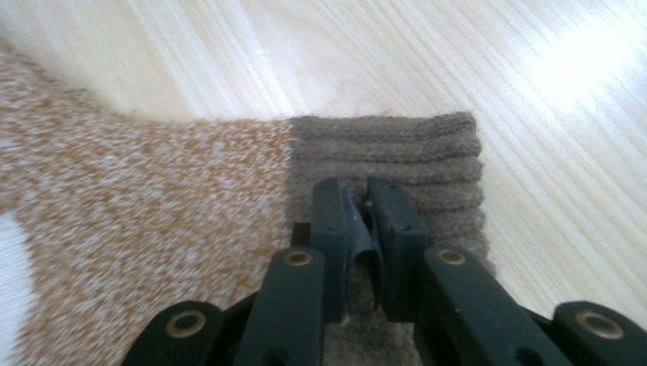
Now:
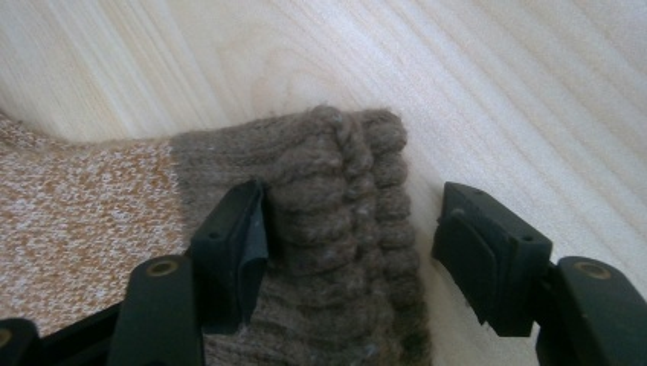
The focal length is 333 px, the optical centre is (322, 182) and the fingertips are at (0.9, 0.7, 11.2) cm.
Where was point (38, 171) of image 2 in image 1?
[133, 132]
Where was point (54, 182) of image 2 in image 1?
[153, 144]
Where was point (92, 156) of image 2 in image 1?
[199, 126]
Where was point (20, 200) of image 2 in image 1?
[109, 156]
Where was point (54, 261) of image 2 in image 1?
[140, 220]
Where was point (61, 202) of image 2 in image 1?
[160, 163]
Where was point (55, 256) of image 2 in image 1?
[143, 216]
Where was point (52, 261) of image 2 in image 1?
[138, 220]
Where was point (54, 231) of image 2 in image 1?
[147, 190]
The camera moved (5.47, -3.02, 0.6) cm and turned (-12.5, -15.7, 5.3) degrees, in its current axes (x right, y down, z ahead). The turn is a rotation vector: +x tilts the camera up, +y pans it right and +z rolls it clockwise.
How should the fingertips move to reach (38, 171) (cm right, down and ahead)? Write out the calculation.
Match in image 1: (133, 132)
Lens distortion: small
Corrected for the turn = (133, 132) rotated by (12.5, 15.7, -5.3) degrees = (227, 77)
Disparity in x = 227 - 38 = 189 px
Pixels from centre = 227 - 322 = -95 px
Depth = (focal length * move right - pixels from centre * move ahead) / disparity = (333 * 5.47 - (-95) * 0.6) / 189 = (1821.51 - (-57)) / 189 = 1878.51 / 189 = 9.9 cm
Right of the camera = (x - centre x) * depth / focal length = (38 - 322) * 9.9 / 333 = -8.4 cm
Down from the camera = (y - centre y) * depth / focal length = (171 - 182) * 9.9 / 333 = -0.3 cm
Offset = (right, down, depth) - fingertips = (-8.4, -0.3, 9.9) - (0.9, 0.7, 11.2) = (-9.3, -1.0, -1.3) cm
If I closed now, would that point be between the fingertips? no
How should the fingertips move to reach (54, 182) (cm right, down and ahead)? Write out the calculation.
Match in image 1: (153, 144)
Lens distortion: small
Corrected for the turn = (153, 144) rotated by (12.5, 15.7, -5.3) degrees = (246, 86)
Disparity in x = 246 - 54 = 192 px
Pixels from centre = 246 - 322 = -76 px
Depth = (focal length * move right - pixels from centre * move ahead) / disparity = (333 * 5.47 - (-76) * 0.6) / 192 = (1821.51 - (-45.6)) / 192 = 1867.11 / 192 = 9.7 cm
Right of the camera ~ -8.0 cm
Down from the camera ~ 0.0 cm
Offset = (right, down, depth) - fingertips = (-8.0, 0.0, 9.7) - (0.9, 0.7, 11.2) = (-8.9, -0.7, -1.5) cm
If I closed now, would that point be between the fingertips? no
